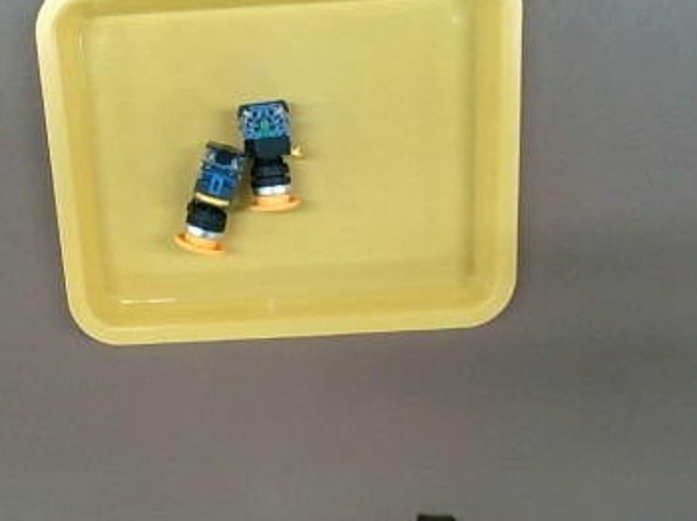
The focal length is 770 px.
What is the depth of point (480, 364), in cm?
61.3
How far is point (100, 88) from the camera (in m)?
0.57
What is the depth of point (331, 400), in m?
0.62
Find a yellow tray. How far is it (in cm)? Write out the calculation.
Location: (482, 150)
Edge pixels: (50, 163), (518, 138)
Size in pixels = √((518 - 50)² + (163 - 138)²) = 469 px
Real size ≈ 33.5 cm
Distance from the camera = focal length × real size / size in pixels = 770 × 33.5 / 469 = 55.0 cm
